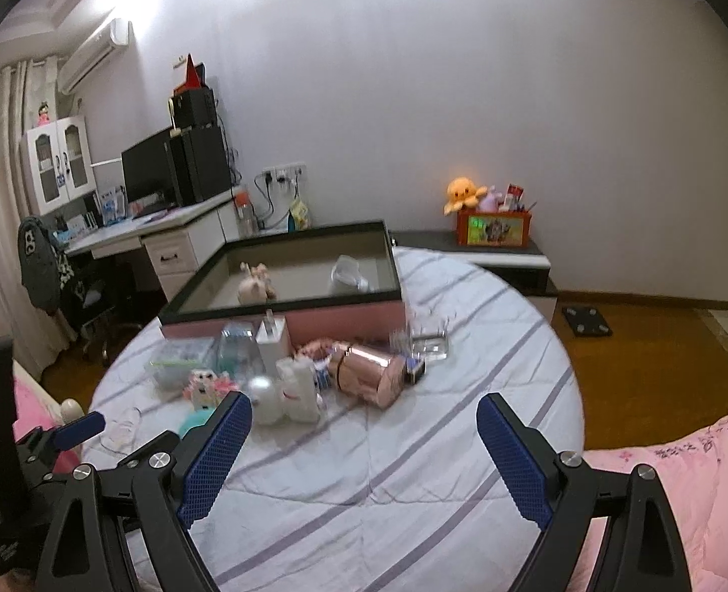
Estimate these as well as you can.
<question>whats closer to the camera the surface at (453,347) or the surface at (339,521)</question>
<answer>The surface at (339,521) is the nearer one.</answer>
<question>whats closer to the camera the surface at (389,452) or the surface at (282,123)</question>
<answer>The surface at (389,452) is the nearer one.</answer>
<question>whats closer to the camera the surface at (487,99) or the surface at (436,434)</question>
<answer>The surface at (436,434) is the nearer one.</answer>
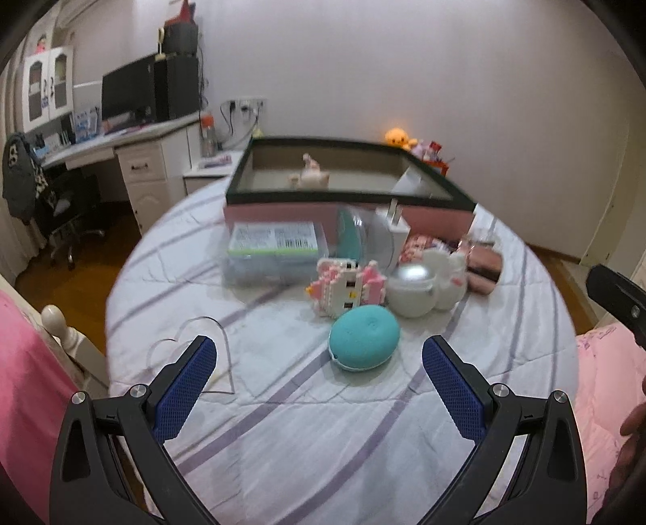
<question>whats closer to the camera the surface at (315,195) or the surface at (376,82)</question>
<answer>The surface at (315,195) is the nearer one.</answer>
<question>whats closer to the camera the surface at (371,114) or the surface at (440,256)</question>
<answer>The surface at (440,256) is the nearer one.</answer>
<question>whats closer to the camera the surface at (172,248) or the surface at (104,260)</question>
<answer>The surface at (172,248) is the nearer one.</answer>
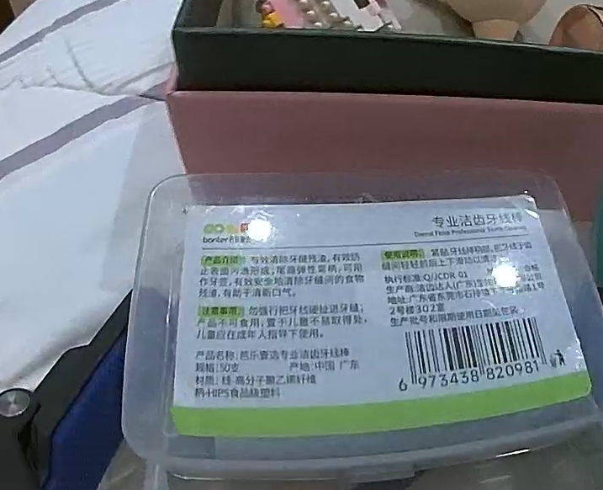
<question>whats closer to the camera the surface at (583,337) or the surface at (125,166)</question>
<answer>The surface at (583,337) is the nearer one.</answer>
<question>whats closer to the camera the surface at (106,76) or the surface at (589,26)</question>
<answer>The surface at (589,26) is the nearer one.</answer>
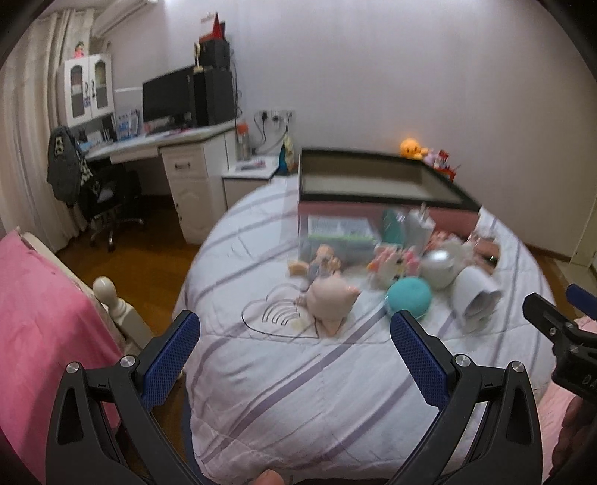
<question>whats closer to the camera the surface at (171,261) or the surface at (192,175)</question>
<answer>The surface at (192,175) is the nearer one.</answer>
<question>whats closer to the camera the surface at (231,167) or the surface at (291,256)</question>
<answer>The surface at (291,256) is the nearer one.</answer>
